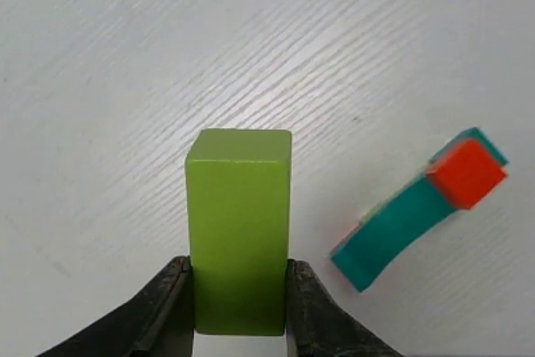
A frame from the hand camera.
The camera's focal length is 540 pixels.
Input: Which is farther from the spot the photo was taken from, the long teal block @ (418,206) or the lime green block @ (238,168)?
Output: The long teal block
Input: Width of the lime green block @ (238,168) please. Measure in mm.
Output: About 24 mm
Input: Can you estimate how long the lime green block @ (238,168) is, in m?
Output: About 0.054 m
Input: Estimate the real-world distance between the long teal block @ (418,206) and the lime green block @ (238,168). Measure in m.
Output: About 0.184 m
